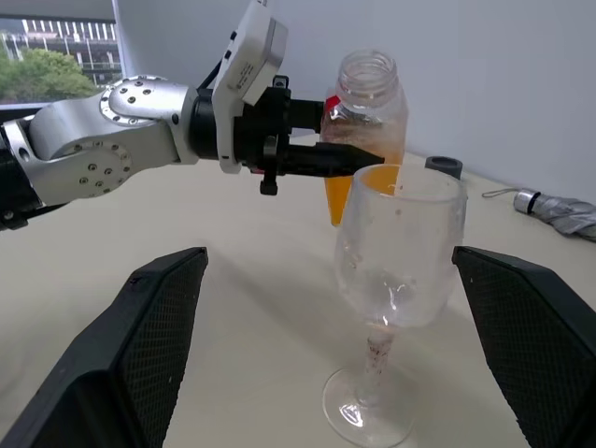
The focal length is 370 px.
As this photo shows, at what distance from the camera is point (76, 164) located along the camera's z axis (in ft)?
0.80

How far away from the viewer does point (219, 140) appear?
25.4cm

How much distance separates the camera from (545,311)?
0.07 metres

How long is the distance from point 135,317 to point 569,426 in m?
0.08

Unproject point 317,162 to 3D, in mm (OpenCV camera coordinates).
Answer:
(14, -44, 262)

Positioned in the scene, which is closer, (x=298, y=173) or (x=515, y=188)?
(x=298, y=173)

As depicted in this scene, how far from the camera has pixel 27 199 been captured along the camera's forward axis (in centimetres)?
24.8

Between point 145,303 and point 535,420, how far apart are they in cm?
7.7

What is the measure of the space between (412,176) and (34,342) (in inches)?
13.31

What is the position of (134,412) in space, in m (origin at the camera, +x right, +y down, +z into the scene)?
(-0.028, 0.032, 0.061)

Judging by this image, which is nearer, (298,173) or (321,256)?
(298,173)

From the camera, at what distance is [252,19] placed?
0.686 feet

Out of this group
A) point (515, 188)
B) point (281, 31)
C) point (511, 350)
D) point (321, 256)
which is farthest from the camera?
point (515, 188)

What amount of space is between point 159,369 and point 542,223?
1.975 ft

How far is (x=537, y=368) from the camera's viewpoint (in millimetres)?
70

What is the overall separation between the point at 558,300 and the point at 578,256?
1.619ft

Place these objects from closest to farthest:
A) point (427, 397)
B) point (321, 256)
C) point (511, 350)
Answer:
point (511, 350) < point (427, 397) < point (321, 256)

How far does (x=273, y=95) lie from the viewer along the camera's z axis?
25.3 cm

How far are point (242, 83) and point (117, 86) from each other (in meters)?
0.11

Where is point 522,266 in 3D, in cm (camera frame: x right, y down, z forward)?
(4.8, 0.9, 7.9)

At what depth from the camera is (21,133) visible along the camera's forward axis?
23.9 cm

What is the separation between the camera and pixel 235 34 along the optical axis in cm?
22.5

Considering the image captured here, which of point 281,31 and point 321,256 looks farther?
point 321,256
